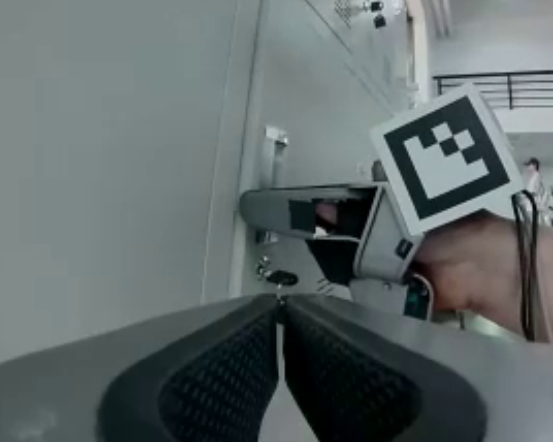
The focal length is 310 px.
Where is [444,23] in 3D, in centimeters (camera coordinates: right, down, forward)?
(358.2, -391.8, 516.0)

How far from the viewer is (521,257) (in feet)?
0.506

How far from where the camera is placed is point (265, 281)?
1.006ft

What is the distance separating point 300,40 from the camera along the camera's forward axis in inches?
12.14

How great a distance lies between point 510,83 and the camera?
15.935 ft

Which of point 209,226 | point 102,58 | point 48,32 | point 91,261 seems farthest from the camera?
point 209,226

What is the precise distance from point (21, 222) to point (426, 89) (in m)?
6.449

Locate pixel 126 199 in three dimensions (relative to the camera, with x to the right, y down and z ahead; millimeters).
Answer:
(-85, -10, 169)

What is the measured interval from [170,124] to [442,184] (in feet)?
0.538

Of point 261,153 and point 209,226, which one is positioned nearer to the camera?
point 209,226

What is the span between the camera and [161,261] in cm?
20.1

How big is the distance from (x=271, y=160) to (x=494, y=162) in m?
0.193

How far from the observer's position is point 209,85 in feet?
0.686

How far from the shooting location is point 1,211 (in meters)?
0.109

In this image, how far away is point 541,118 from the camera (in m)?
4.689

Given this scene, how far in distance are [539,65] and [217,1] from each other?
7.133m

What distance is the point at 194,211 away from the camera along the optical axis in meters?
0.219

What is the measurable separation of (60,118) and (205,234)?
5.16 inches

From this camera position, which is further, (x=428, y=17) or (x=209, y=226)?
(x=428, y=17)

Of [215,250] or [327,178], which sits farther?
[327,178]

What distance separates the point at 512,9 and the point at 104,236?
7.587 meters

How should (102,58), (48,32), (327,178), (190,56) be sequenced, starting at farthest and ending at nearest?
(327,178), (190,56), (102,58), (48,32)

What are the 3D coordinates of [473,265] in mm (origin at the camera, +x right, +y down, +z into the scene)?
(115, 30, 171)
